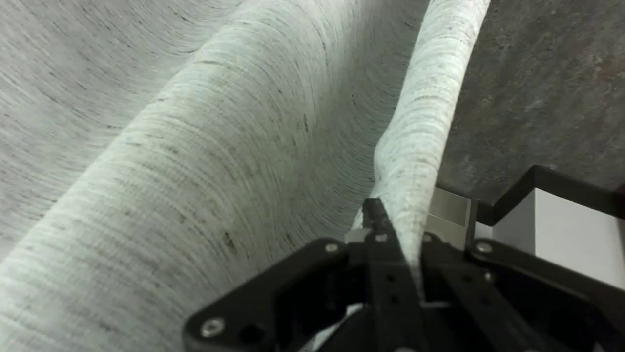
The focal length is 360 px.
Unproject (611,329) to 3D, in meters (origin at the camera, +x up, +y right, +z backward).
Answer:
(-0.038, 0.073, -0.088)

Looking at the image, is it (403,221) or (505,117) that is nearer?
(403,221)

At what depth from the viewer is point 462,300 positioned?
8.9 centimetres

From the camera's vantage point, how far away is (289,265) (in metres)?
0.111

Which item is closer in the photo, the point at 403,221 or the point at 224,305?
the point at 224,305

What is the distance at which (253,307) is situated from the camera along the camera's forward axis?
9.3cm

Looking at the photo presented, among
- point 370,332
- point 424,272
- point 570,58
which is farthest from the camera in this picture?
point 570,58

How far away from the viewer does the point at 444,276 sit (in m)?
0.098

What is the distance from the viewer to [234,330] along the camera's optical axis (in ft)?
0.280

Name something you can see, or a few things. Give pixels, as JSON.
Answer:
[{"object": "curtain", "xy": [234, 122]}]

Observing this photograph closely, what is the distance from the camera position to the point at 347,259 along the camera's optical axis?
0.122 meters

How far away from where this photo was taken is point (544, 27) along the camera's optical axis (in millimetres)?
1123

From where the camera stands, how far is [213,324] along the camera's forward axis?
8.7 centimetres

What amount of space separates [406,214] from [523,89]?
1.319 metres

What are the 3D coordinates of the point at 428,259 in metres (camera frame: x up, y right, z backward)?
(-0.026, 0.037, -0.114)

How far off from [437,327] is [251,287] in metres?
0.050

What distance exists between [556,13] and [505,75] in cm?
21.5
